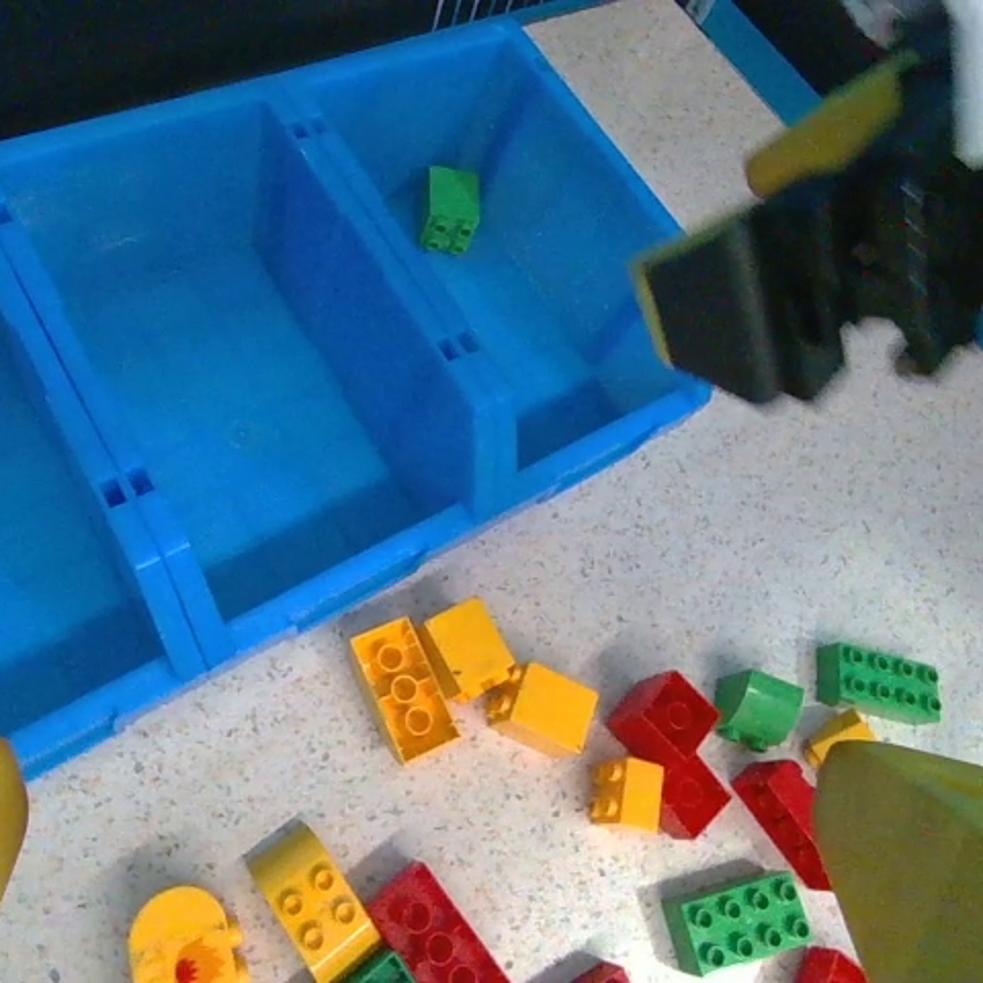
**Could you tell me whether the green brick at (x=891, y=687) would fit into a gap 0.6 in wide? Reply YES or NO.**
NO

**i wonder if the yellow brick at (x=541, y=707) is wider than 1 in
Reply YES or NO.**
YES

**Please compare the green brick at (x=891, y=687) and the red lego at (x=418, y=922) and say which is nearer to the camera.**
the red lego

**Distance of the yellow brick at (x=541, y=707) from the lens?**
~15.0 in

